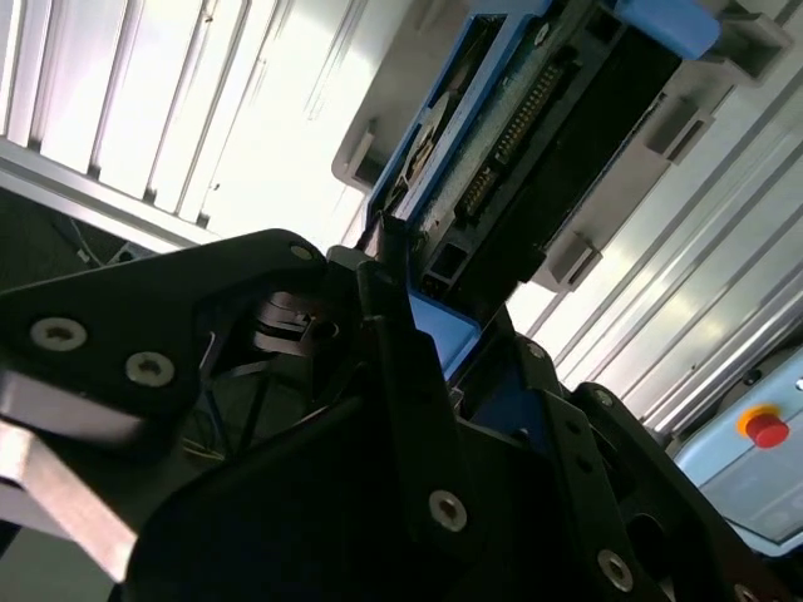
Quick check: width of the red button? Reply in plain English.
The red button has a width of 2.9 cm.
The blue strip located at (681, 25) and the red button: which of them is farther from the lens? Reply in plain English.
Of the blue strip located at (681, 25) and the red button, the one sitting further away is the red button.
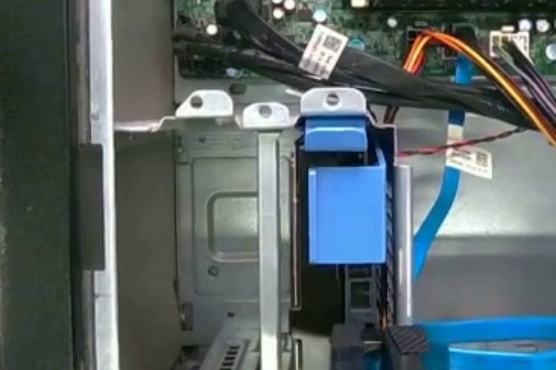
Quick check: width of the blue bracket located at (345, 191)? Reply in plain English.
The blue bracket located at (345, 191) has a width of 2.2 cm.
